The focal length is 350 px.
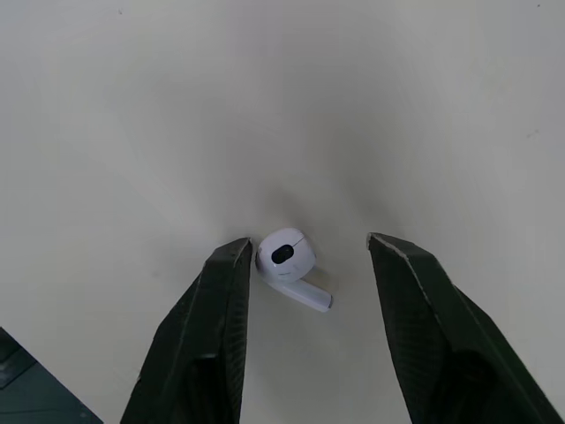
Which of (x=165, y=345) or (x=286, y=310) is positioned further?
(x=286, y=310)

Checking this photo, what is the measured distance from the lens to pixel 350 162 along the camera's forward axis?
0.102 metres

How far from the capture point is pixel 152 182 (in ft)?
0.326

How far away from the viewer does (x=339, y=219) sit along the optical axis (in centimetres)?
10.5

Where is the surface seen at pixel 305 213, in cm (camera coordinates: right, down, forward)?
(0.6, 0.0, 10.4)

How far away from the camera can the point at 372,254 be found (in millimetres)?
101

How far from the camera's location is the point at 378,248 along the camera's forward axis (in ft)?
0.311

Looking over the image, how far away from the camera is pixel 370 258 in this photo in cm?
10.8

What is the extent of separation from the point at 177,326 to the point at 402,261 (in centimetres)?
4.9

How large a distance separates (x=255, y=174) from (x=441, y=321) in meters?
0.062

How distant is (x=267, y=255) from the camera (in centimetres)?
9.7

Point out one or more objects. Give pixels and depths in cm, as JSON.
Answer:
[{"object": "small white plastic earbud", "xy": [287, 258], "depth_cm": 9.6}]

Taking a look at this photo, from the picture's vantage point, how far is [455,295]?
66 mm

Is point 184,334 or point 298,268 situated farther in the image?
point 298,268

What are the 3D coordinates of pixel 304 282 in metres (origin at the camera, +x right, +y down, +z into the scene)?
(0.006, 0.021, 0.104)

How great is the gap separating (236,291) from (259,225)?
0.032 m

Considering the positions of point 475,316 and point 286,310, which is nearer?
point 475,316
